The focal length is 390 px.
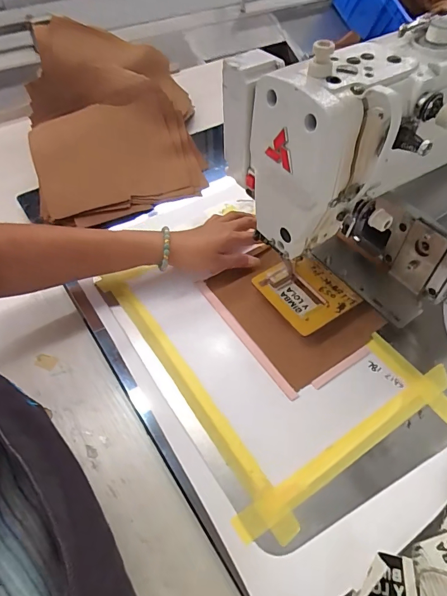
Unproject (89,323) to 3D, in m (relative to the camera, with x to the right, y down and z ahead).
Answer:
(-0.170, 0.033, 0.498)

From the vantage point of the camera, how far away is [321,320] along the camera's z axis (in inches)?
18.13

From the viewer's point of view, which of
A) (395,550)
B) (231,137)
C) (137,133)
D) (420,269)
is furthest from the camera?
(137,133)

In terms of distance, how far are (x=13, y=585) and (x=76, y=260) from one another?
1.060 ft

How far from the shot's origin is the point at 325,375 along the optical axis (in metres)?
0.44

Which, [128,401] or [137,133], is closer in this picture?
[128,401]

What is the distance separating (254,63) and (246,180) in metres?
0.11

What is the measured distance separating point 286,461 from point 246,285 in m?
0.22

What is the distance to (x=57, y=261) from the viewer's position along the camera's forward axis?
0.46 metres

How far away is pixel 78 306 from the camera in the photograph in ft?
1.69

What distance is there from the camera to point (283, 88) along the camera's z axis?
326mm

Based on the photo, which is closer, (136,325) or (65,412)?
(65,412)

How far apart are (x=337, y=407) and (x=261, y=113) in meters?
0.31

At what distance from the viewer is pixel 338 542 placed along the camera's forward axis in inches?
13.32

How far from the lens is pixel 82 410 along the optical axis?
1.434ft

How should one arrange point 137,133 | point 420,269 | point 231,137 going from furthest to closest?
point 137,133 → point 420,269 → point 231,137

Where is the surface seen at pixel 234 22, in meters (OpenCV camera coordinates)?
(0.038, -0.971, 1.380)

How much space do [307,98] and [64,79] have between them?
58.7 centimetres

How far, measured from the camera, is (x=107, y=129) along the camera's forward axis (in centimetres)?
65.3

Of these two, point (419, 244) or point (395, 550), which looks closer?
point (395, 550)

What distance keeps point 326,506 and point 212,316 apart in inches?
9.30

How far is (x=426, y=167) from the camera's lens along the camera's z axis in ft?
1.43

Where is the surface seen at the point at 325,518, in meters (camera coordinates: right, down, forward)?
(0.091, 0.197, 0.350)
